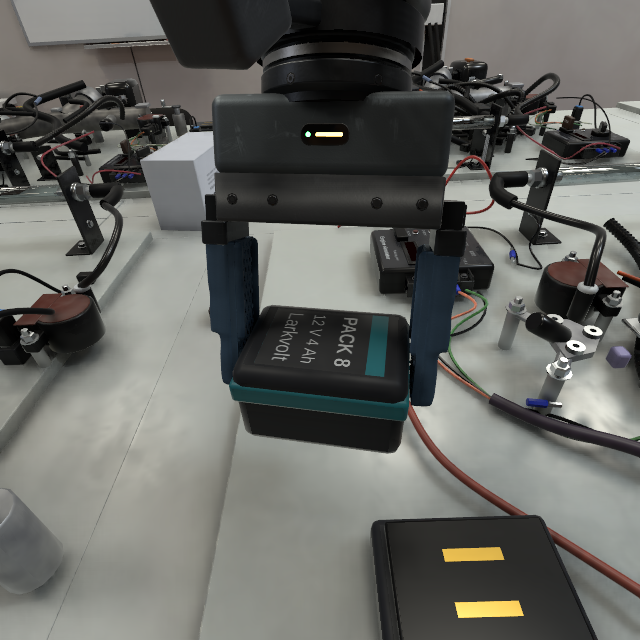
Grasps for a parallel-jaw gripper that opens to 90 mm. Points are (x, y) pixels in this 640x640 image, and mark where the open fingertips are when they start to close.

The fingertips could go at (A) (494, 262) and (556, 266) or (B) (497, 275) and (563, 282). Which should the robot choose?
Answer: A

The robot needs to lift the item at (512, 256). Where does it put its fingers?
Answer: [[502, 248], [544, 277]]

